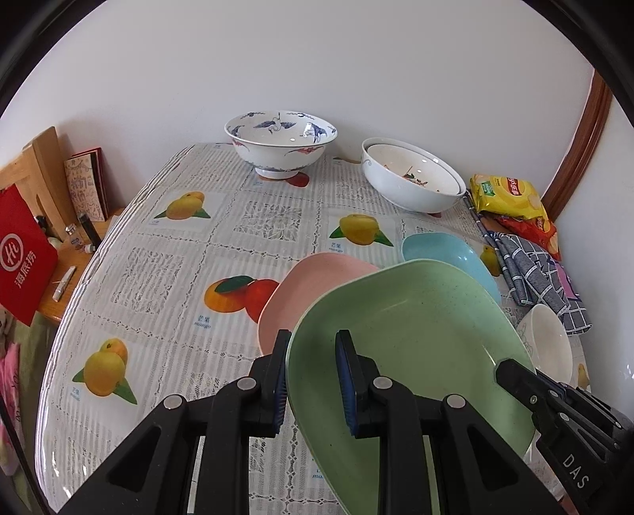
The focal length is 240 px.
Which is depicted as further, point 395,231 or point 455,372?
point 395,231

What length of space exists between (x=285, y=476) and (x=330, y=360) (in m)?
0.118

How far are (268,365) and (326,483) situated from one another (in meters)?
0.143

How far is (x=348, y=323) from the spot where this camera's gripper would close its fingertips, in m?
0.021

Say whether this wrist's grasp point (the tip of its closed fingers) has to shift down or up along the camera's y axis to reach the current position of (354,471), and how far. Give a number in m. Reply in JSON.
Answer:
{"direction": "down", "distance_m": 0.061}

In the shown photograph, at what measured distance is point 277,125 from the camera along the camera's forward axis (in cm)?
39.4

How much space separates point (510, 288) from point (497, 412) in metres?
0.294

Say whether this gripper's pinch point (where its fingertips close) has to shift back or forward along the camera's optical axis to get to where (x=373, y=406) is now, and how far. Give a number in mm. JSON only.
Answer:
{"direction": "back", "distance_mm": 58}

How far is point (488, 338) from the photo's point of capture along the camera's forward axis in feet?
0.424

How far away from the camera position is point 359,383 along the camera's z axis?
3.11 inches

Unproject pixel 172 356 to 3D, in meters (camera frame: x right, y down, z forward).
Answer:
(-0.127, 0.073, 0.187)

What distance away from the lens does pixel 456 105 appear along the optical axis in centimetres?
34.6

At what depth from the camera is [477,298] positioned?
0.447 feet

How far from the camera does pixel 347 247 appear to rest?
0.979 feet

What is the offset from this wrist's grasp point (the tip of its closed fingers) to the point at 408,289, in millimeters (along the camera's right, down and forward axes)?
(60, -26, 15)

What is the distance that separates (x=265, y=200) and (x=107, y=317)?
10.12 inches

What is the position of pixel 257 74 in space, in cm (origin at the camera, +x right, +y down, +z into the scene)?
(-10.5, -38.1, 33.6)

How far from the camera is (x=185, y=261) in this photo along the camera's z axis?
0.820ft

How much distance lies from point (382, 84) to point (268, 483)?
589mm

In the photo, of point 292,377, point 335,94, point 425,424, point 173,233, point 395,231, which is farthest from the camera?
point 335,94

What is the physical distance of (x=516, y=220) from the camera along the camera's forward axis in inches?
15.05

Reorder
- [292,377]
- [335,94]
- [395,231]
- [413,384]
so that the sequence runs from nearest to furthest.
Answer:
[292,377] < [413,384] < [395,231] < [335,94]

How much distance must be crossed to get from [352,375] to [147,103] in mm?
626

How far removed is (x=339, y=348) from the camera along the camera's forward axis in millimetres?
104

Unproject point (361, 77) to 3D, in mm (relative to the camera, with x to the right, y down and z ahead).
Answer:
(91, -371, 338)

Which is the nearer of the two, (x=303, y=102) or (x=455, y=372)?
(x=455, y=372)

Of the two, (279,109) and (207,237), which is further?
(279,109)
